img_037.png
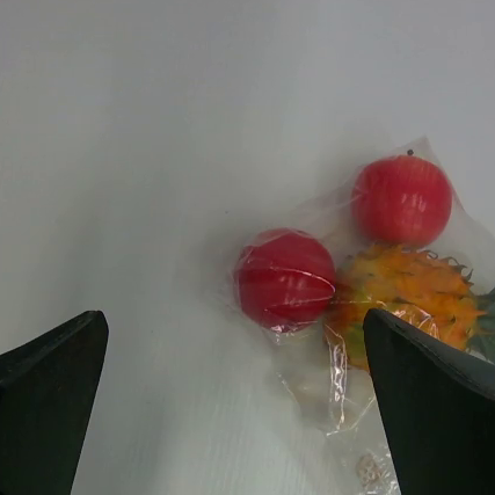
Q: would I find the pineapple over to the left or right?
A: right
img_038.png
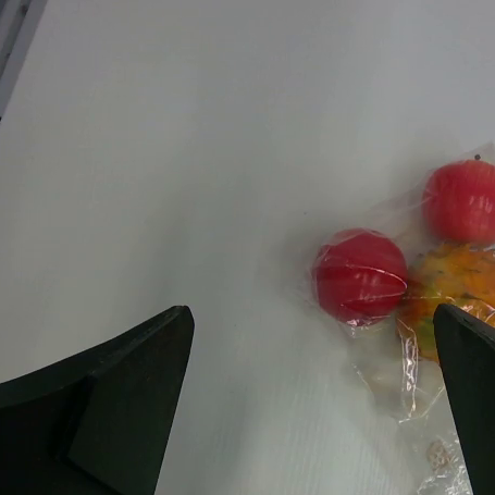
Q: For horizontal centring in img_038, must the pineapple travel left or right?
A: left
